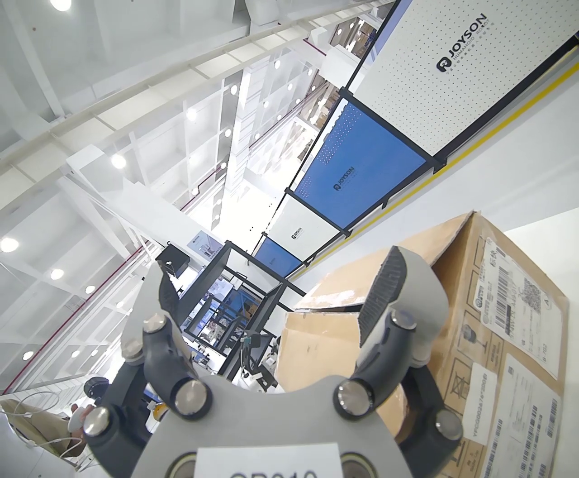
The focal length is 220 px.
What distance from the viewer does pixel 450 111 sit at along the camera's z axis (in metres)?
1.726

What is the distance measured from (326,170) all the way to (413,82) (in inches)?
47.56

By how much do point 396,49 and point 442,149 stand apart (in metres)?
0.979

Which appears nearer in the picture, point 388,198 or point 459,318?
point 459,318

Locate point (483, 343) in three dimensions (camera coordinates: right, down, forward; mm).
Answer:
(155, 79, 157)

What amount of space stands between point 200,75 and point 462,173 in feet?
19.239

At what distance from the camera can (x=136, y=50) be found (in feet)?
14.969

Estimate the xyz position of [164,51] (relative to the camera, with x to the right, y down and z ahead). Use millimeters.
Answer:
(-2842, -4606, 5023)

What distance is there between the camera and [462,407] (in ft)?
0.452

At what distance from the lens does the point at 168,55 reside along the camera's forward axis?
512.1 centimetres

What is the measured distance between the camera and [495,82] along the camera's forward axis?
143.8cm

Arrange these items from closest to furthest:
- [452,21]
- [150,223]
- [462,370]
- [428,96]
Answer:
[462,370], [452,21], [428,96], [150,223]

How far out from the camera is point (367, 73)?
179.0 cm

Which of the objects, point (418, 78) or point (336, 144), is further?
point (336, 144)

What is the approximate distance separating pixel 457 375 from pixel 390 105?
2.353m

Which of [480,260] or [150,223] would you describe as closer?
[480,260]

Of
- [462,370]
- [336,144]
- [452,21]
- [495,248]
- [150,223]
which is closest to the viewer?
[462,370]

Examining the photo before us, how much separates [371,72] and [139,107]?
4946mm

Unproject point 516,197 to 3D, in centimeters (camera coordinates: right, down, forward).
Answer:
(126.5, -23.1, 107.3)

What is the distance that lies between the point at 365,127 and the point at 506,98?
1.102 metres

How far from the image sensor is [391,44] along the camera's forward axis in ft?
5.144

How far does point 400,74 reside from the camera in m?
1.698

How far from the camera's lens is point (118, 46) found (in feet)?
14.006
